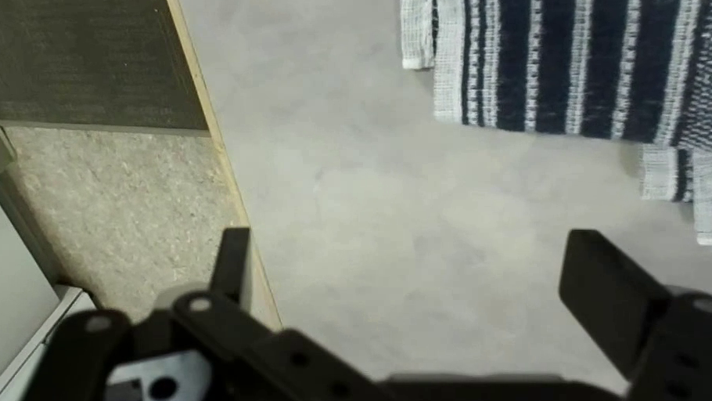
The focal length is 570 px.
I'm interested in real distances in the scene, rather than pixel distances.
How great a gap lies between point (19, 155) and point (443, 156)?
75.11 inches

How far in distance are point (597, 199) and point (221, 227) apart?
1.504 metres

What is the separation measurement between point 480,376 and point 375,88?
27.4 cm

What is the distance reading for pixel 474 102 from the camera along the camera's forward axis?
0.980ft

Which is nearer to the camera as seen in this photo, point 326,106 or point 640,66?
point 640,66

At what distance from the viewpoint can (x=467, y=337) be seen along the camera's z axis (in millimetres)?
467

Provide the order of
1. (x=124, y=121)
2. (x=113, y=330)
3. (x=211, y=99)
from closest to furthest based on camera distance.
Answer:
(x=113, y=330), (x=211, y=99), (x=124, y=121)

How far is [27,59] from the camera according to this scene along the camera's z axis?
1544 millimetres

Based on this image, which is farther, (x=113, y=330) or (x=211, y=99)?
(x=211, y=99)

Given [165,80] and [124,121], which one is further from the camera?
[124,121]

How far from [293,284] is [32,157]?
1.703 meters

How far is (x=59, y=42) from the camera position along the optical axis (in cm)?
146.7

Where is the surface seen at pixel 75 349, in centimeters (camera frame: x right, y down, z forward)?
(-4.9, 2.6, 9.6)

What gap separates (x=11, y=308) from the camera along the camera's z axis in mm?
1962

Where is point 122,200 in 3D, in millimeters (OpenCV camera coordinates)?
(-766, 2, 1822)

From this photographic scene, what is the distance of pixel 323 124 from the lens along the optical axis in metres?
0.372

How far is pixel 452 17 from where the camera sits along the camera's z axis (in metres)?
0.286

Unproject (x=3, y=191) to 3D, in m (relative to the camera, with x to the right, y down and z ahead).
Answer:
(-1.255, -0.031, 1.940)

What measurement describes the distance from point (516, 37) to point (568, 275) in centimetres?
15.0

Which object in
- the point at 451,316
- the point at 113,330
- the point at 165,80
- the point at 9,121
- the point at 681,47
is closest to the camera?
the point at 113,330

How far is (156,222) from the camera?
1836 mm

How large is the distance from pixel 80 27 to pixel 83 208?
74.6 cm

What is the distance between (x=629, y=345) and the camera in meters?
0.137
